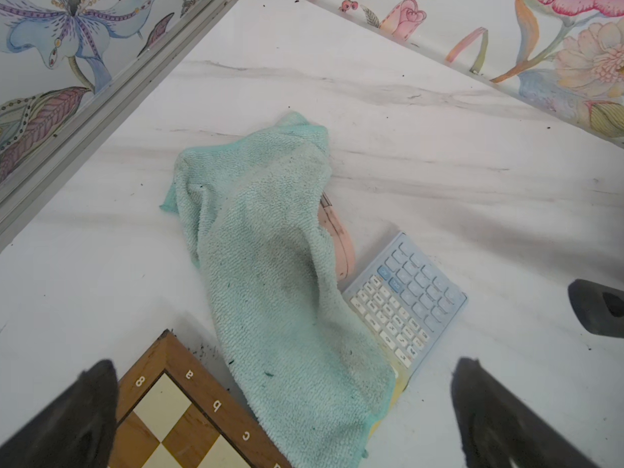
After going 10 inches forward, am I still short of the pale blue calculator near column 403, row 302? (yes/no)
no
pointing line of jaws within 1.7 inches of the pale mint-green cloth near column 267, row 269
(yes/no)
no
How far should the hand move laterally to line up with the pale blue calculator near column 403, row 302? A rough figure will do.
right by 4 inches
